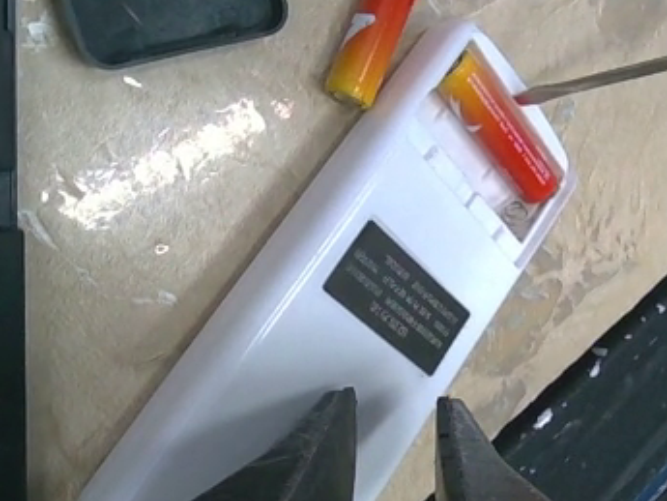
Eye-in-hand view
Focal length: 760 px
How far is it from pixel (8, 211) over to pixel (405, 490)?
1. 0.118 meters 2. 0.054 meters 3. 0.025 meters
1. 0.118 meters
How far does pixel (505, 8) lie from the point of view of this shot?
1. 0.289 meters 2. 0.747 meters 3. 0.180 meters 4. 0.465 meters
3. 0.180 meters
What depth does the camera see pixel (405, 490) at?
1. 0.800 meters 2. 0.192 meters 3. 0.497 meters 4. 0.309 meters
2. 0.192 meters
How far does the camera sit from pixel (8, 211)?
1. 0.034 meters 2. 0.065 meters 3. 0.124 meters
3. 0.124 meters
